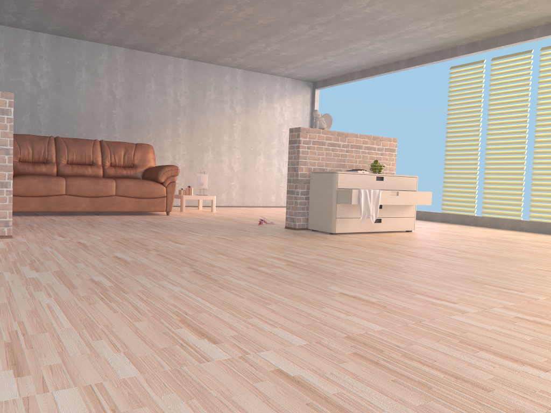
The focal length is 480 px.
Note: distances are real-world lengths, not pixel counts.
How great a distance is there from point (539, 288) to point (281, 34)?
5001 millimetres

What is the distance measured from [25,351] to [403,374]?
1022 millimetres

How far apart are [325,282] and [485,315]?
764mm

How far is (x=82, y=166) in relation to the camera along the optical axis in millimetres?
6131

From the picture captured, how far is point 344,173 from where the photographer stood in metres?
4.61

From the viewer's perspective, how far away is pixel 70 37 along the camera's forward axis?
6.94 metres

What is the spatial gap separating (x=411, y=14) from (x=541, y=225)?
9.54 ft

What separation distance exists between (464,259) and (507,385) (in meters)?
2.25

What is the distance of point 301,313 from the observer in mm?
1789

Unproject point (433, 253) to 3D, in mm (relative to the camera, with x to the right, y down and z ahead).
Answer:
(1182, 352, 3572)

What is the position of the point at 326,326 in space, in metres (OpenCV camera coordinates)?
(0.17, 0.41, 1.64)

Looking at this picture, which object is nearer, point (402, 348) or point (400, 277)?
point (402, 348)

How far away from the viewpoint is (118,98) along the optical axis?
24.3 feet

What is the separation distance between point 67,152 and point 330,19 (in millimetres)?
3690

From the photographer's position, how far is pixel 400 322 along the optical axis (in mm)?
1720

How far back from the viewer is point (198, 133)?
8.17 meters

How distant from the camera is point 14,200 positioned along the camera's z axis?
519 centimetres

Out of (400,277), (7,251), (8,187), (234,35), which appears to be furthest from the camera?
(234,35)

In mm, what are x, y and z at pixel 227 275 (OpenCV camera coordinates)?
(-248, 354, 2460)

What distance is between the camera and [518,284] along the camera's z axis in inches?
98.8

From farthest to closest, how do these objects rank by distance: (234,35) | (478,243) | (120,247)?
(234,35) > (478,243) > (120,247)

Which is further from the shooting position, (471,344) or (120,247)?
(120,247)

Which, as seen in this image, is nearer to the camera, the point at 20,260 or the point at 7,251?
the point at 20,260
